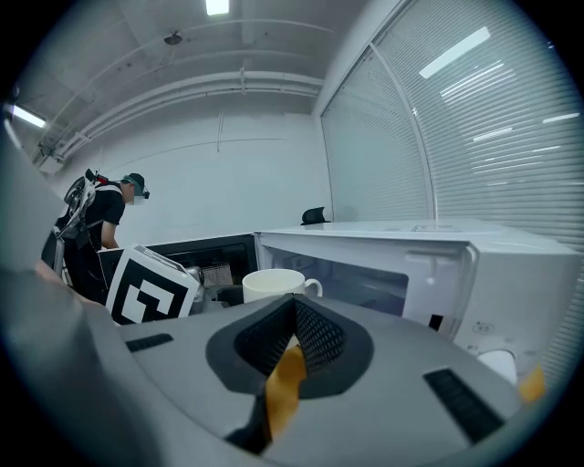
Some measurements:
Which is farther away in this picture, the spot at [165, 221] or the spot at [391, 271]? Return JSON.
Answer: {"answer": "spot at [165, 221]"}
Which is farther away in this picture, the spot at [166, 237] or the spot at [365, 203]? Return JSON.
Answer: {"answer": "spot at [166, 237]"}
Find the distance between the spot at [186, 140] and the camera. Measure in m. Return JSON.
Answer: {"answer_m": 1.53}
How far away does the spot at [257, 189] sit from the point where this was shot (m)? Return JSON.
Answer: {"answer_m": 1.79}
the depth at the spot at [189, 198] (m)? Return JSON.
Answer: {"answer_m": 1.59}
